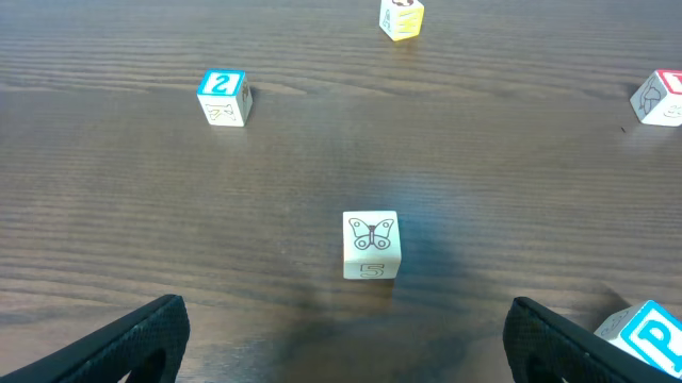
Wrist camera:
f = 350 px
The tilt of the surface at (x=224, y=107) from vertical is 2 degrees.
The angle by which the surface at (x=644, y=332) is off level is 1 degree.
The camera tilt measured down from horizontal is 56 degrees.
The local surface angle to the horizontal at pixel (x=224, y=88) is 2 degrees.
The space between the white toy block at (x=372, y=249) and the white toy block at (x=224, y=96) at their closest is 12.4 cm.
